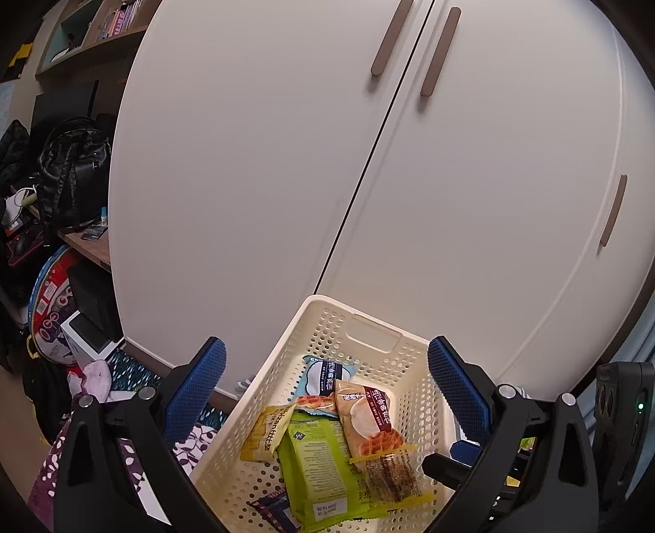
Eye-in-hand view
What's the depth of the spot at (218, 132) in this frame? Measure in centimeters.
Around 28.9 cm.
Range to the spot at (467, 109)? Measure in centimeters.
It's 23.5 cm away.
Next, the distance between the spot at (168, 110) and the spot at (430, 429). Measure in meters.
Roughly 0.549 m in a straight line.
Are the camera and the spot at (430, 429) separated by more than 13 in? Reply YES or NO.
NO
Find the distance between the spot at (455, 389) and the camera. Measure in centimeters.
That's 7.7 cm.
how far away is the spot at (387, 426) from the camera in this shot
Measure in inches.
The depth is 8.4 in.
